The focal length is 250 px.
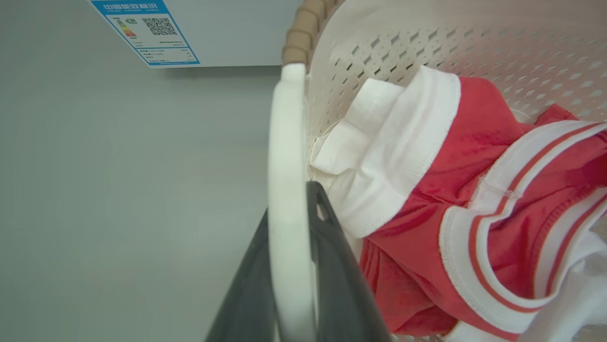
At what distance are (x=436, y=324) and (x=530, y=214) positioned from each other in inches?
3.61

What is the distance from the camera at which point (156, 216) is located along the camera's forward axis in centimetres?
32.6

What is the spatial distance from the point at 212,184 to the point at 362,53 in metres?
0.26

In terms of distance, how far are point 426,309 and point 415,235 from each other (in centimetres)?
5.7

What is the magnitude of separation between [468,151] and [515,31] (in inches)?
3.65

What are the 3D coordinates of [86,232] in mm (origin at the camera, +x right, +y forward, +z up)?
(-291, 311, -82)

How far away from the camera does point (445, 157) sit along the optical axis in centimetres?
16.1

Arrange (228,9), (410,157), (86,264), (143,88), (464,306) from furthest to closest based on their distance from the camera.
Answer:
(143,88)
(86,264)
(228,9)
(410,157)
(464,306)

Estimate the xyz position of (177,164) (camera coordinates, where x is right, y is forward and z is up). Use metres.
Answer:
(-0.177, 0.342, 0.008)

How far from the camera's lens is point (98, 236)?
1.025 ft

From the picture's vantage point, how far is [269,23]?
262 mm

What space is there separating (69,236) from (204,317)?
0.21 meters

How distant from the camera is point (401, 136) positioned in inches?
6.39

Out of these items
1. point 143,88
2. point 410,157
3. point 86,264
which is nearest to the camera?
point 410,157

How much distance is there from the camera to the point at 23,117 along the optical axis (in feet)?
1.08

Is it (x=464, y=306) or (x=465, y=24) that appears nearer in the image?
(x=464, y=306)

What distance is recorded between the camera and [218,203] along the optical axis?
0.34m

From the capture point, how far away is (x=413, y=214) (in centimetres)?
15.2

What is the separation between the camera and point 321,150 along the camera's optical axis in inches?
7.40

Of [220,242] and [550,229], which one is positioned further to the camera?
[220,242]

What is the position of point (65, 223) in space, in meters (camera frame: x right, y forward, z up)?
(-0.320, 0.310, -0.070)

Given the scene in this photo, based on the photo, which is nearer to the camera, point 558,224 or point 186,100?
point 558,224

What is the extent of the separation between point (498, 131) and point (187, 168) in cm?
34.2
